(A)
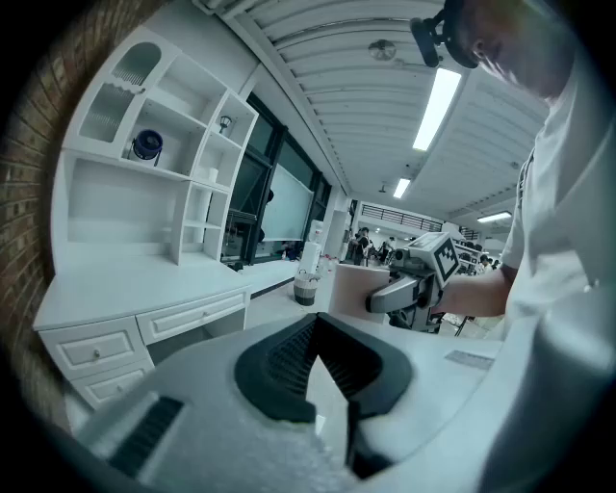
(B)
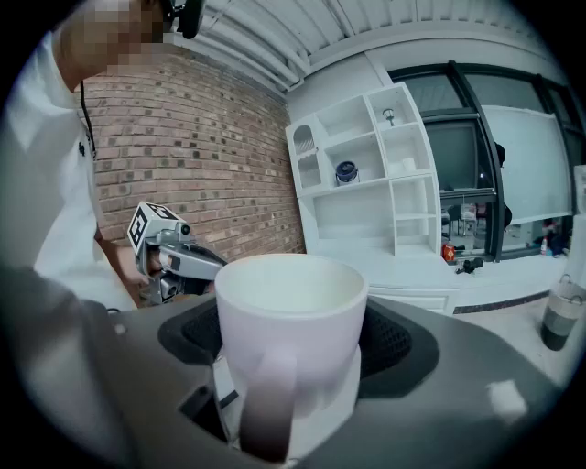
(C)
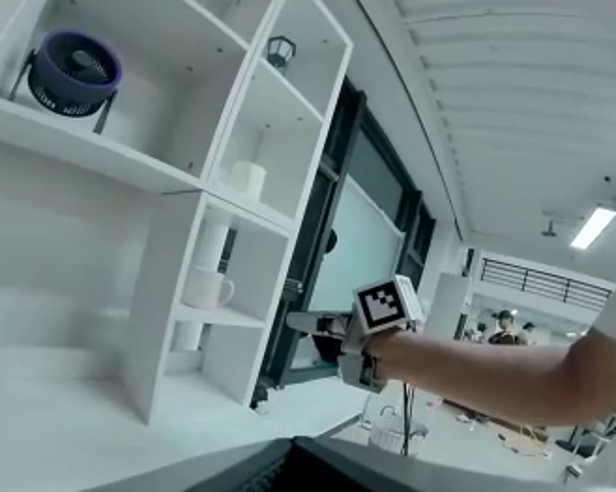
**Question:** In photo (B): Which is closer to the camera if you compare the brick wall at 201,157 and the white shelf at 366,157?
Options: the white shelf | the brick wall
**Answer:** the brick wall

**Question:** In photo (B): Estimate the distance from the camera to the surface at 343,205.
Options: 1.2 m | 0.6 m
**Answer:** 1.2 m

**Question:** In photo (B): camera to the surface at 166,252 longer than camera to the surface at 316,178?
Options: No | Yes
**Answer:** No

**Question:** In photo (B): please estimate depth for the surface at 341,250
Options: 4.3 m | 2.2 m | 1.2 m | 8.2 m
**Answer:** 1.2 m

